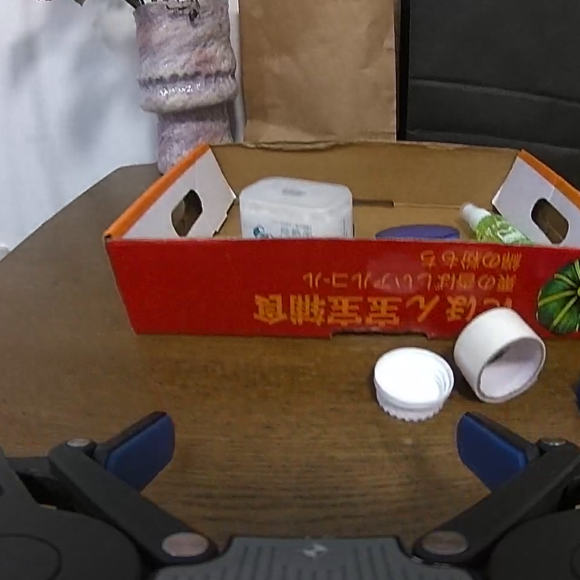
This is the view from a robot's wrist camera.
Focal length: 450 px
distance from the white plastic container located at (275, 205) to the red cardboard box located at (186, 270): 63 millimeters
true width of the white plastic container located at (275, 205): 65 millimeters
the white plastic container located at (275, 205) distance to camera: 247 millimeters
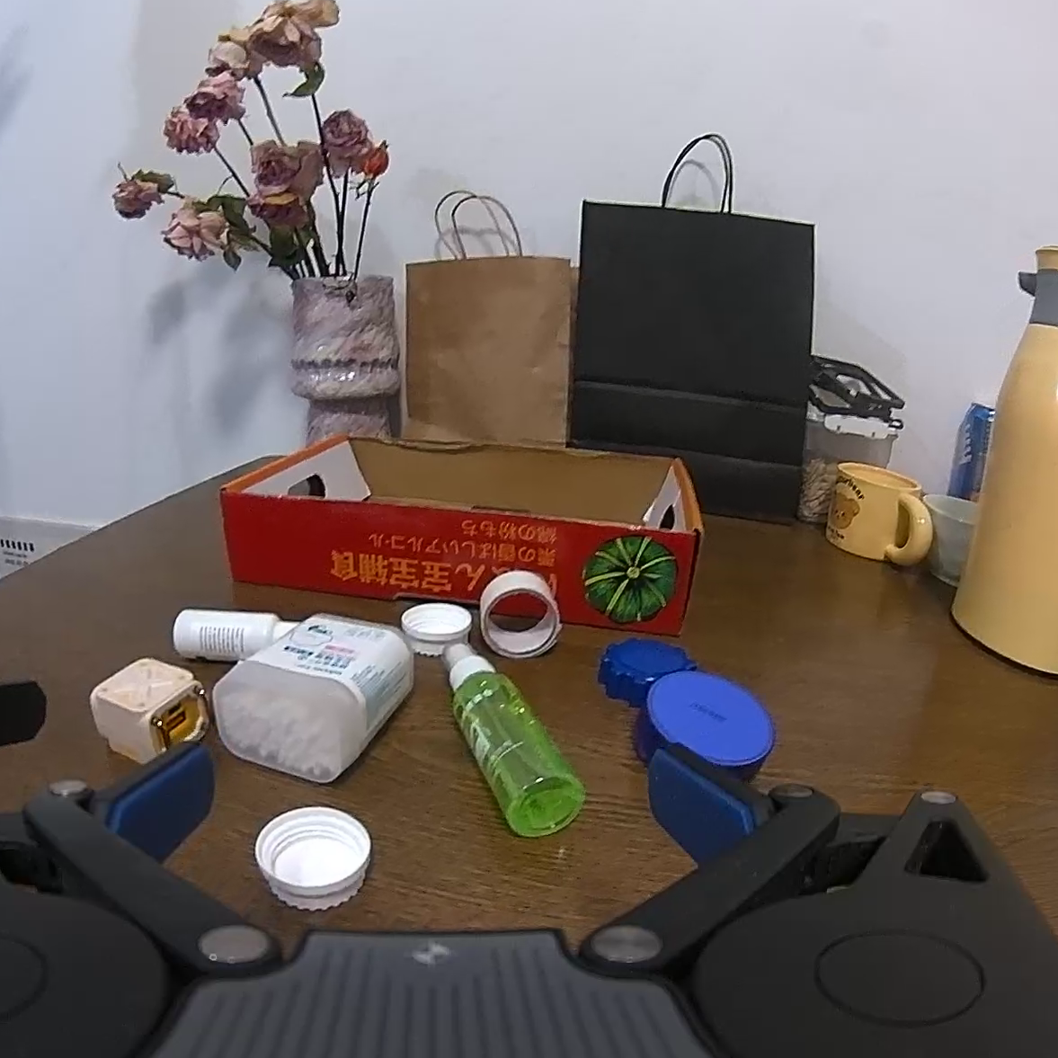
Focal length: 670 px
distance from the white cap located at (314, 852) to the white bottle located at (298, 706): 71 millimeters
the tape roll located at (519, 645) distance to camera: 393 millimeters
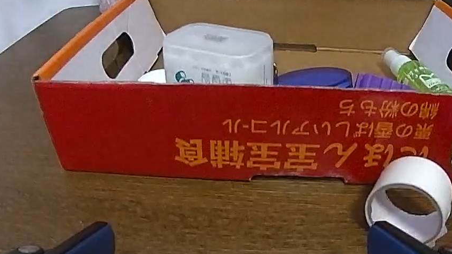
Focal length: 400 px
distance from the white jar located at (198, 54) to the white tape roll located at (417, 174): 136 millimeters
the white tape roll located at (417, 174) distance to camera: 187 millimeters
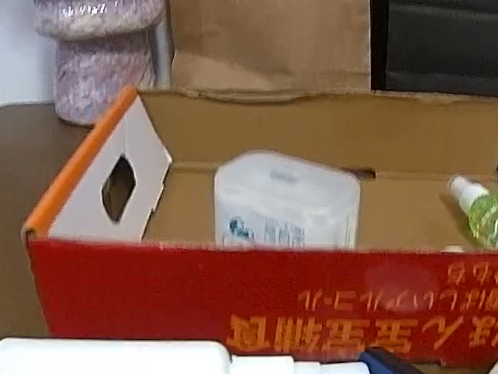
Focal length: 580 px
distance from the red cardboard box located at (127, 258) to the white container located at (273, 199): 67 millimeters
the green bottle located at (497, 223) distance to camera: 326 millimeters
